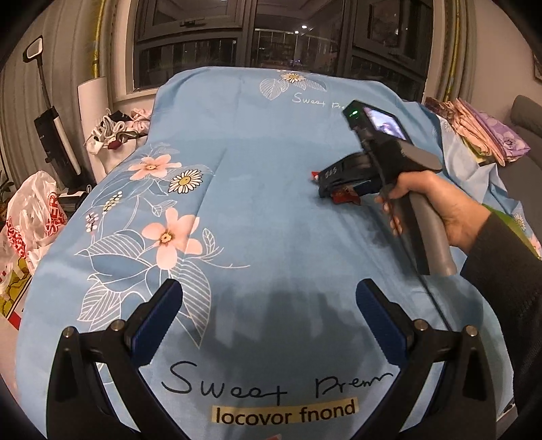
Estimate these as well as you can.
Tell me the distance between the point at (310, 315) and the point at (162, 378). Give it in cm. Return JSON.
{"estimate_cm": 13.5}
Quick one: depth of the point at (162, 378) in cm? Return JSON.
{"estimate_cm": 10.5}
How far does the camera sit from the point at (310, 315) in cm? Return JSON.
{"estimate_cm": 16.6}
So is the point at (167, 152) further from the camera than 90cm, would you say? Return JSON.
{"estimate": false}
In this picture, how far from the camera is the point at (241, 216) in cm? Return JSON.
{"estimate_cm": 26.1}
